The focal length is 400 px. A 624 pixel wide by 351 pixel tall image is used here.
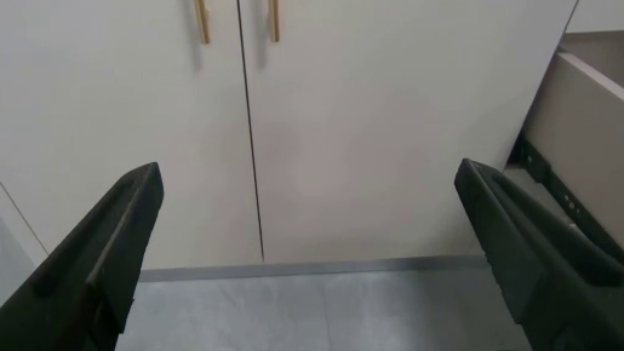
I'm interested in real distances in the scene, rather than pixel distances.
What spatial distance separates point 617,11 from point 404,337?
59.7 centimetres

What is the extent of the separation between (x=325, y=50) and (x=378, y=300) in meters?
0.540

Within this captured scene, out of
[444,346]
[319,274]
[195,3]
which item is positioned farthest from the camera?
[319,274]

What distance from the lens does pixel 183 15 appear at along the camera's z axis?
434mm

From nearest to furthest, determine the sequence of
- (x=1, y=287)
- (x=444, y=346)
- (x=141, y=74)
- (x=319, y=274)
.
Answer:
1. (x=141, y=74)
2. (x=1, y=287)
3. (x=444, y=346)
4. (x=319, y=274)

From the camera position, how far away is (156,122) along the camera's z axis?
1.691ft

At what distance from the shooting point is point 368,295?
0.822 metres

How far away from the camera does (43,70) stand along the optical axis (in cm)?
44.7

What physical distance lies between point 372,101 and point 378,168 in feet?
0.396

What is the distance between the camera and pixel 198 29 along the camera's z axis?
447 mm

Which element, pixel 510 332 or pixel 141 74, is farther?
pixel 510 332

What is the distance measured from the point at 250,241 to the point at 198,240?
0.091 metres

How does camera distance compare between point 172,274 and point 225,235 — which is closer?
point 225,235

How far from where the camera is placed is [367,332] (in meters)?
0.762

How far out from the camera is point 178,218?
634 millimetres

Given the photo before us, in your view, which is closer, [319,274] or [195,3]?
[195,3]

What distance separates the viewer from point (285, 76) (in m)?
0.502

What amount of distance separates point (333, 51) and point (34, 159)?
0.432 metres

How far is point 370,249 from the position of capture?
74.7cm

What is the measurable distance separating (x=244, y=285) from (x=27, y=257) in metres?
0.406

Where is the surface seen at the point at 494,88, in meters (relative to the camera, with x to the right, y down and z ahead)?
(0.244, -0.116, 0.553)

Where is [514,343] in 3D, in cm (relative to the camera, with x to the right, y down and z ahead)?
(38.2, 31.9, 76.0)

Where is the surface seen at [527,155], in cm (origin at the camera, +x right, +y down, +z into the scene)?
(32.1, -2.9, 61.5)
